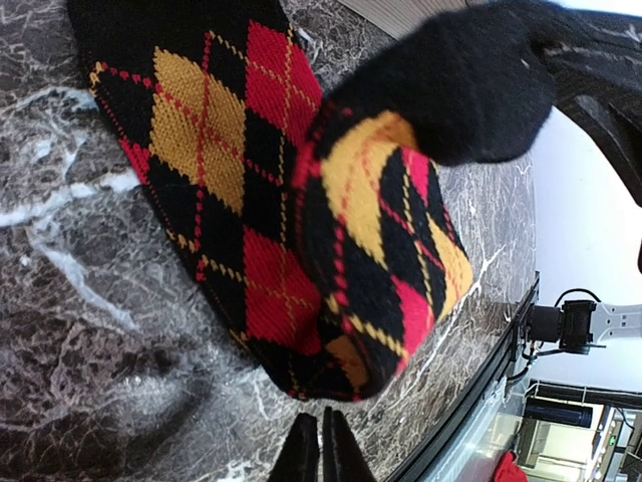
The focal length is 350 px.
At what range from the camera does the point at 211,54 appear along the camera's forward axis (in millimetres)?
94

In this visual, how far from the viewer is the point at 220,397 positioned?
0.106m

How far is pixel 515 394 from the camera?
536 mm

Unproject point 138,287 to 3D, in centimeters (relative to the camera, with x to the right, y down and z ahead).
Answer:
(-4.8, 1.3, 8.7)

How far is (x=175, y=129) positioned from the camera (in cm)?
8.7

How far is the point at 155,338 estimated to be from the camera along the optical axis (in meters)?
0.091

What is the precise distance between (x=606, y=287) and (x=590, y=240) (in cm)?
11.3

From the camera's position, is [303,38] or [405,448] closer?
[303,38]

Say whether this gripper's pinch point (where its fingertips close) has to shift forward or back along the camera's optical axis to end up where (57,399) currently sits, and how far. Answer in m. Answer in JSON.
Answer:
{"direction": "back", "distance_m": 0.023}

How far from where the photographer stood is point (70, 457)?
6.8 cm

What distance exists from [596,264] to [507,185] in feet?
1.397

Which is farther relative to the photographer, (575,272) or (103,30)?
(575,272)

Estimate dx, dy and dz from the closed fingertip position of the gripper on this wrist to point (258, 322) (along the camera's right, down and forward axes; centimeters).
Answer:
(-2.0, -2.5, 2.2)

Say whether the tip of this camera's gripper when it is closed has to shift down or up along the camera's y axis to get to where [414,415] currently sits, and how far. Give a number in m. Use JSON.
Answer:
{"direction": "down", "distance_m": 0.069}

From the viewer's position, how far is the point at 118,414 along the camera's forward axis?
0.080 metres

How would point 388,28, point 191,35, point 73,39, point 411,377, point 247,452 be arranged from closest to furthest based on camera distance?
point 73,39
point 191,35
point 247,452
point 388,28
point 411,377

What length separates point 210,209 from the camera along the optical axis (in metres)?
0.098

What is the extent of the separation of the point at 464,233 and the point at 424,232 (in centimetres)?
18.7

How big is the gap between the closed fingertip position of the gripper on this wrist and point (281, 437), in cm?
4.8

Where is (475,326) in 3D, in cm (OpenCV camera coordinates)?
(15.8, 8.2, 30.3)

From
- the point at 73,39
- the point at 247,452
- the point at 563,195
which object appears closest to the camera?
the point at 73,39

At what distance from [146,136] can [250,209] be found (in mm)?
40

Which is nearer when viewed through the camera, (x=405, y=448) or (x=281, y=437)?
(x=281, y=437)

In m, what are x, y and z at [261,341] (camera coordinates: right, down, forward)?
(-0.017, 0.033, 0.112)

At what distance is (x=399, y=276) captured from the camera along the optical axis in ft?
0.276

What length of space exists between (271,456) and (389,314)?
90 mm

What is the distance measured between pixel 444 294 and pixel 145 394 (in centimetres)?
9.5
